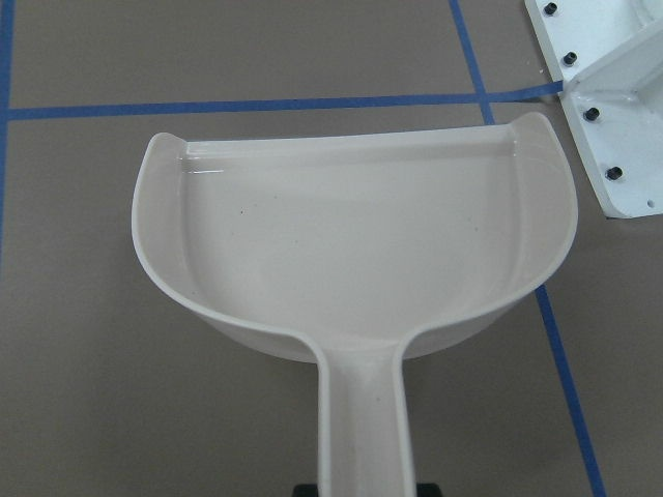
Between the surface at (x=297, y=352) and the surface at (x=582, y=416), which is nearer the lens?
1) the surface at (x=297, y=352)
2) the surface at (x=582, y=416)
Answer: 1)
What's the front-to-back distance from the surface at (x=151, y=363) to the surface at (x=351, y=56), relative to the camera?
1) 57mm
2) 112mm
3) 220mm
Answer: 2)
Does the gap between the lens and the surface at (x=78, y=89) exceed 200mm?
1) No
2) Yes
Answer: 2)
Tell me the distance from the viewpoint to the surface at (x=453, y=413).
1) 342mm
2) 635mm
Answer: 1)
How much distance separates the camera from the surface at (x=531, y=461)?
1) 340mm
2) 89mm
3) 666mm
4) 174mm
Answer: 1)
